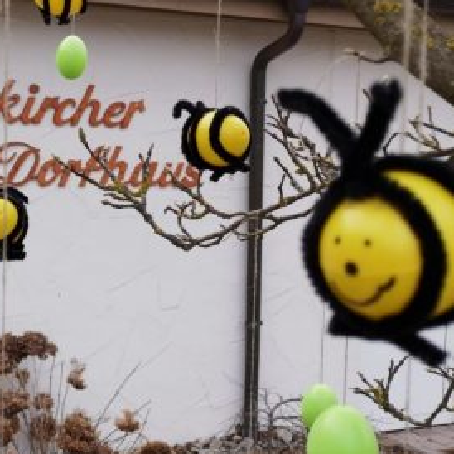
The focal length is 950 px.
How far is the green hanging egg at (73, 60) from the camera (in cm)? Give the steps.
Edges: (71, 35), (71, 80)
Actual span: about 16.8 cm
Span in pixels = 80 - 35 = 45 px
Depth = focal length * actual span / span in pixels = 950 * 16.8 / 45 = 354.7 cm
